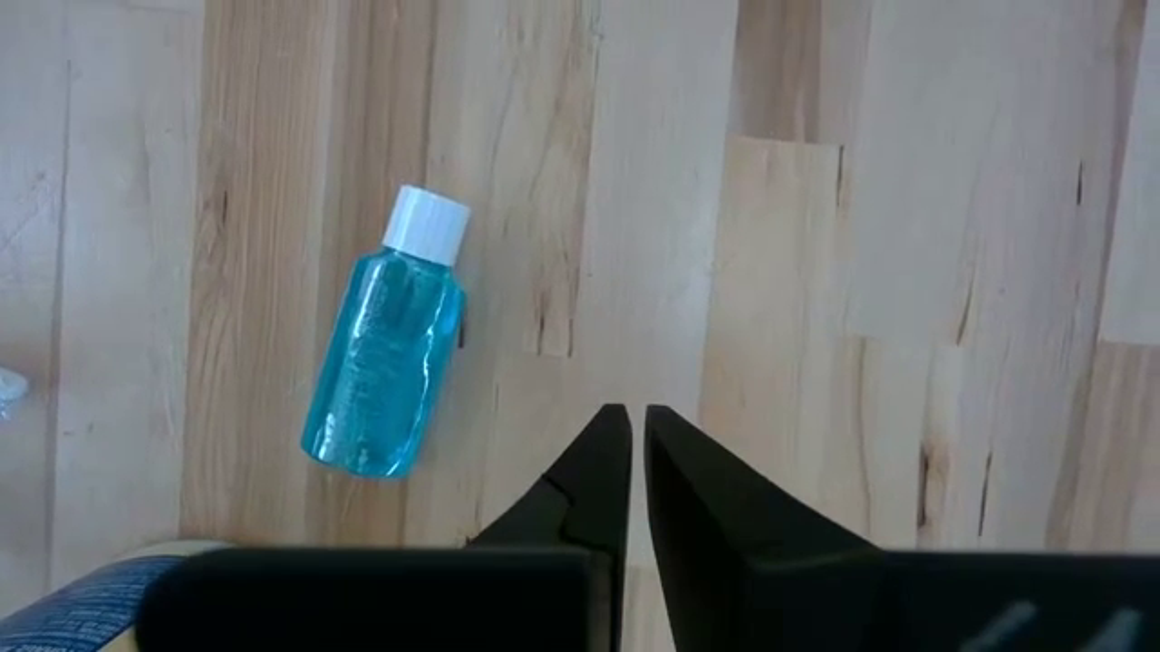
teleop here, will the small blue bottle fit between the pads at 2 cm open? Yes or no?
no
